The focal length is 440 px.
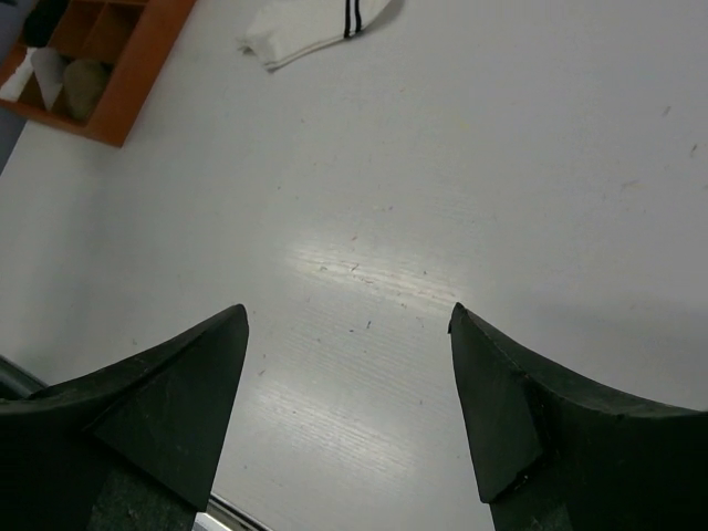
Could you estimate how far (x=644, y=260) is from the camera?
0.30m

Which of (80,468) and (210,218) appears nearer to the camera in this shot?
(80,468)

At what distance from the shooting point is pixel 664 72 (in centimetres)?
32.1

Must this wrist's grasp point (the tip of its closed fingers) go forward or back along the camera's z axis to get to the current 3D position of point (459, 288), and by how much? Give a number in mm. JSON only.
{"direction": "forward", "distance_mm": 190}

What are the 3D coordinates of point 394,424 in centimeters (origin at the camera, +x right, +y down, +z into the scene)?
(2.4, 12.3, 33.2)

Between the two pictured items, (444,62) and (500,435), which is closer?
(500,435)

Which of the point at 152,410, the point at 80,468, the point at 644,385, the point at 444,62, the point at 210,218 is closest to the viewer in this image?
the point at 80,468

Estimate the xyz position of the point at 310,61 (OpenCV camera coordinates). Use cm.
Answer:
(-5.6, -21.4, 45.9)

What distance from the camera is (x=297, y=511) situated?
0.34m

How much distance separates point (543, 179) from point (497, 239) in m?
0.06

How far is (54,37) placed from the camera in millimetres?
584

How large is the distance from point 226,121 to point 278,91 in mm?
69

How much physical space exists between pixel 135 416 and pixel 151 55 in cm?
59.3

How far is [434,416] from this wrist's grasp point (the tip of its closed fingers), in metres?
0.21

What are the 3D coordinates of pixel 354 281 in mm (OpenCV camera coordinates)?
(-7, 16, 376)

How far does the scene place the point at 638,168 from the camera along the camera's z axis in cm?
31.1

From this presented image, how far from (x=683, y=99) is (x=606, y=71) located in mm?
58

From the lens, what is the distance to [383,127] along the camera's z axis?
403 mm

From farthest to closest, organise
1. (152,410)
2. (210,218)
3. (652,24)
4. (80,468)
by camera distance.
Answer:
(210,218), (652,24), (152,410), (80,468)

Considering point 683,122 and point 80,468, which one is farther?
point 683,122

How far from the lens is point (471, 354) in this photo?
0.389ft

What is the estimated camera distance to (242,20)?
0.52m

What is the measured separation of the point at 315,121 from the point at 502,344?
376mm

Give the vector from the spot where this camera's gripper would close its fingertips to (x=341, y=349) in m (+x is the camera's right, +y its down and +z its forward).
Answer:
(-0.013, 0.053, 0.215)

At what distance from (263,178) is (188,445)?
1.217 feet

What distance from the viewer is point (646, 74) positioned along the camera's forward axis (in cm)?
32.5

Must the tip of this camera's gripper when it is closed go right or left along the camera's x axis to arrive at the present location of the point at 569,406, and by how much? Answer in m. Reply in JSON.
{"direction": "right", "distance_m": 0.038}
